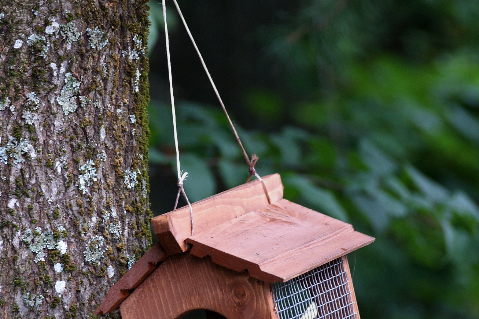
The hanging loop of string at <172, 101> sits 82 cm from the camera.
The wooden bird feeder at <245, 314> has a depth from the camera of 81 cm.
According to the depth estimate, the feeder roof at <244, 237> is 82 cm from the camera.
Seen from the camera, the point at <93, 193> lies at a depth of 83 cm.
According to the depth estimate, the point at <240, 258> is 78 cm from the camera.
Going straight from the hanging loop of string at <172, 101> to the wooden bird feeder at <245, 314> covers 20 cm.
